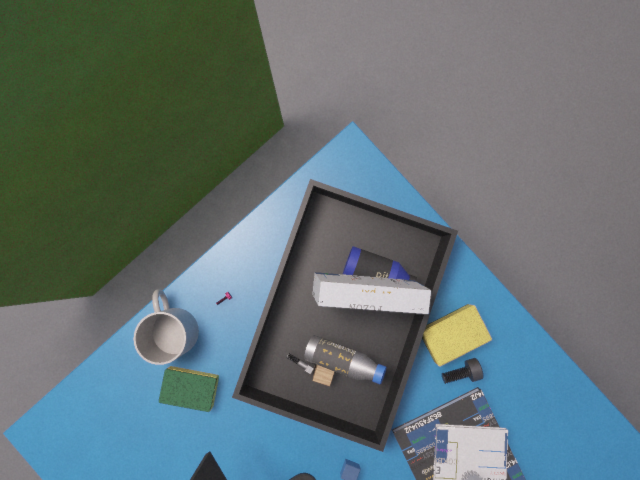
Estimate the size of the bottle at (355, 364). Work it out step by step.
True span ≈ 13.4 cm
Edge pixels: (307, 346), (383, 375)
Span in the image = √((383 - 307)² + (375 - 346)²) = 81 px
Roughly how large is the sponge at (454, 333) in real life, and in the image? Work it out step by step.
True span ≈ 10.6 cm
Edge pixels: (427, 348), (482, 320)
Span in the image = √((482 - 427)² + (348 - 320)²) = 62 px
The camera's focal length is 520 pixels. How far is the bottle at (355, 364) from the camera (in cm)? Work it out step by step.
Distance from the camera = focal length · true span / span in the image = 520 · 13.4 / 81 = 86.0 cm
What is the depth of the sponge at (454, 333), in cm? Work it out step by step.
Distance from the camera = focal length · true span / span in the image = 520 · 10.6 / 62 = 88.9 cm
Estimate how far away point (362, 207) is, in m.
0.917
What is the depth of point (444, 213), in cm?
174.4
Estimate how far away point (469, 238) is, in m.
1.740
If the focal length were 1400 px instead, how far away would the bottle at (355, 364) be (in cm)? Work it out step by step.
Distance from the camera = focal length · true span / span in the image = 1400 · 13.4 / 81 = 231.6 cm
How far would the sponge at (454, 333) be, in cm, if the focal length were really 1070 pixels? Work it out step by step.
Distance from the camera = focal length · true span / span in the image = 1070 · 10.6 / 62 = 182.9 cm
